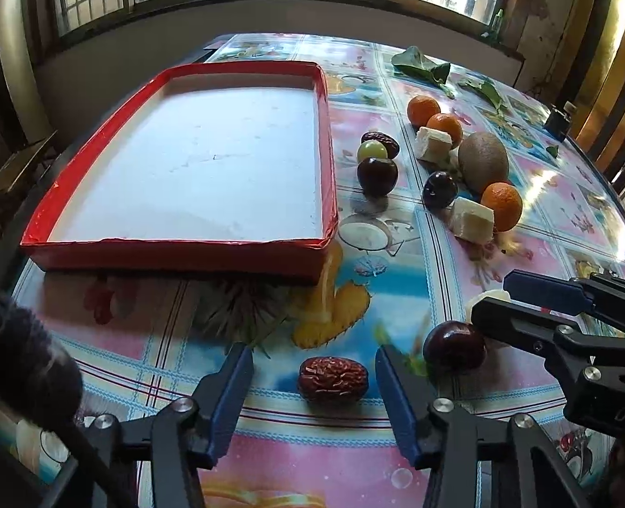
Please determine whether the tablecloth near (551, 222) is closer to the camera than the wrinkled red date near (333, 379). Reply YES or NO.
Answer: NO
Would the point at (143, 145) be farther from the viewpoint than the point at (288, 254)? Reply YES or NO.
Answer: YES
If I drew a straight line from the tablecloth near (551, 222) to the wrinkled red date near (333, 379), how long would it be? Round it.
Answer: 0.26m or so.
Give me the range from the camera to the point at (524, 352). Round it.
Answer: It's roughly 0.13m from the lens.
Judging from the image, how far is the point at (288, 254) from the point at (365, 454)? Round it.
Answer: Best guess: 0.09m.
How far away from the viewer does the point at (413, 501) sit? Round it.
Answer: Its depth is about 0.08m.
Work out how far the point at (328, 368) is from the camera's viewpoint. Round it.
Answer: Approximately 0.10m.
